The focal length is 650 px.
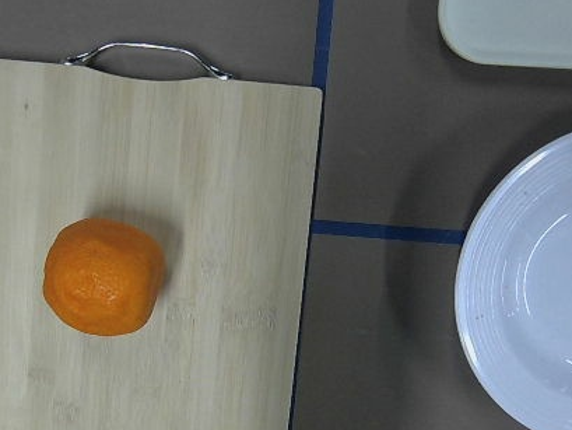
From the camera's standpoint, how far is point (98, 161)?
0.44m

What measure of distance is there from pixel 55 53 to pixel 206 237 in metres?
0.16

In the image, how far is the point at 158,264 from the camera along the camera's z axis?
41.5 centimetres

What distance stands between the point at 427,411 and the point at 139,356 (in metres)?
0.21

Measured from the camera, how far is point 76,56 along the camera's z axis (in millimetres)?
436

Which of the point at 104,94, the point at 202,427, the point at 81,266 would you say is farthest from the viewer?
the point at 202,427

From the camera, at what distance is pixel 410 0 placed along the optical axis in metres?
0.44

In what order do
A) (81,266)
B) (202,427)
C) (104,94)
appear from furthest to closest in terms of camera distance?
(202,427) → (104,94) → (81,266)

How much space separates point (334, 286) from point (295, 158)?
95 mm

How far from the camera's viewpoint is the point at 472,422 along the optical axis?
0.48m

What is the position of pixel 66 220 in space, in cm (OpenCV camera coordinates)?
(-15.3, 0.4, 44.2)

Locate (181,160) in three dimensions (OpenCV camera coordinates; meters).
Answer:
(-0.072, -0.037, 0.441)

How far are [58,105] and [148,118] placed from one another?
0.06 meters

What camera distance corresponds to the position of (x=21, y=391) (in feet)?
1.49

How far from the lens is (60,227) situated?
1.449ft

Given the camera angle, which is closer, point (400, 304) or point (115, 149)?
point (115, 149)

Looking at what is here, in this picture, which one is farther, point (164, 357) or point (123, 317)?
point (164, 357)

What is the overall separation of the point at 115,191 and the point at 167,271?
0.07 meters

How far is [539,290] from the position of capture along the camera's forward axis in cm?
46.5

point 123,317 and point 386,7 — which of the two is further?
point 386,7

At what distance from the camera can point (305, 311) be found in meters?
0.46

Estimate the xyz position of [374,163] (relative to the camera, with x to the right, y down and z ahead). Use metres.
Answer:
(0.061, -0.036, 0.455)

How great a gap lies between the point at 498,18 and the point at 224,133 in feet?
0.65
